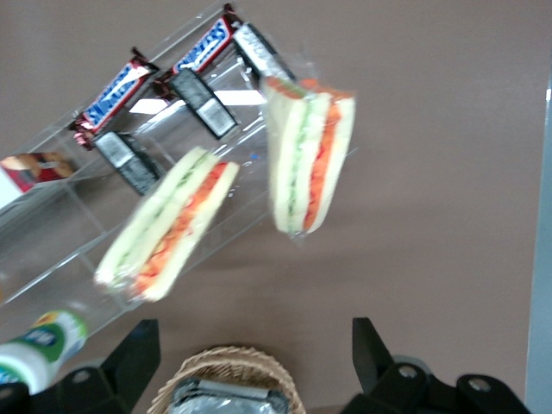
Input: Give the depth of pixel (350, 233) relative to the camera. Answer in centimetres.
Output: Roughly 49.6 centimetres from the viewpoint.
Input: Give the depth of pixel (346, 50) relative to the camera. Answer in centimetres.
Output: Roughly 45.8 centimetres from the viewpoint.
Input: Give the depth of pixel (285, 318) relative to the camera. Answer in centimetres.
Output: Roughly 51.0 centimetres from the viewpoint.
